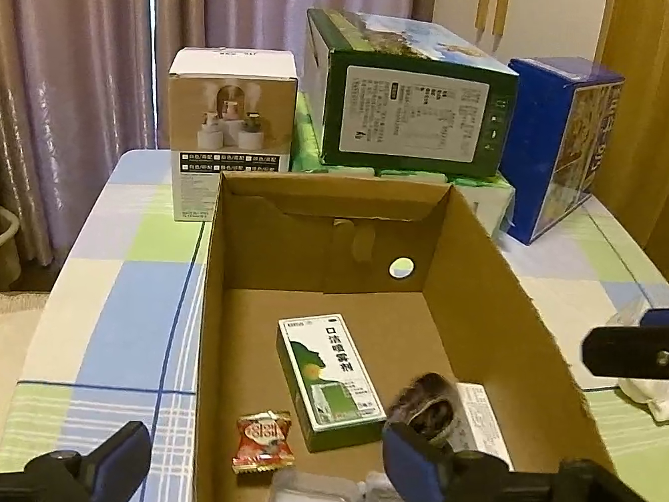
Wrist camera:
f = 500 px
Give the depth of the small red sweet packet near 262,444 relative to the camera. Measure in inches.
About 13 in

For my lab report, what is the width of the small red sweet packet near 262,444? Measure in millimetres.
About 34 mm

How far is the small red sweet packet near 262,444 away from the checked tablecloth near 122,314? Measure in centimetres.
About 20 cm

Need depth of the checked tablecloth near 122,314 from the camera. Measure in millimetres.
About 459 mm

